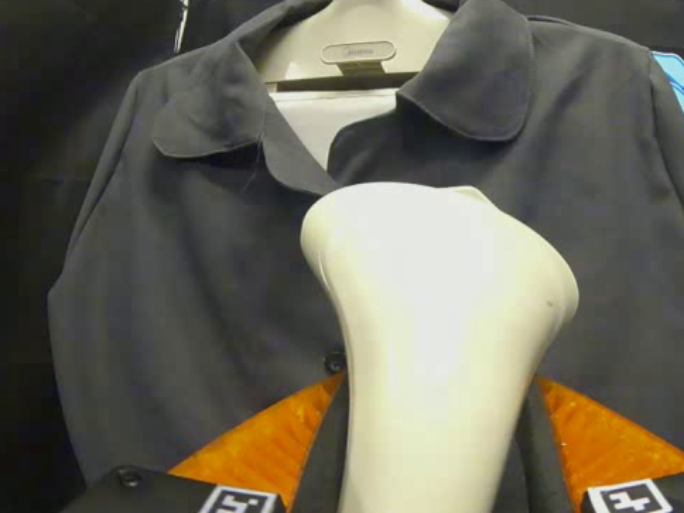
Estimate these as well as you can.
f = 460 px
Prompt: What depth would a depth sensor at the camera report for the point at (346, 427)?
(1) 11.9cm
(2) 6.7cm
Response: 1

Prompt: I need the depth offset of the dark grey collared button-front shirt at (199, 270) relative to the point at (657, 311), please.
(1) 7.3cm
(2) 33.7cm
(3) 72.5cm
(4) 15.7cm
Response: 1

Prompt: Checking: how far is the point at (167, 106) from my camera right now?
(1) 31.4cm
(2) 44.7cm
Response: 1

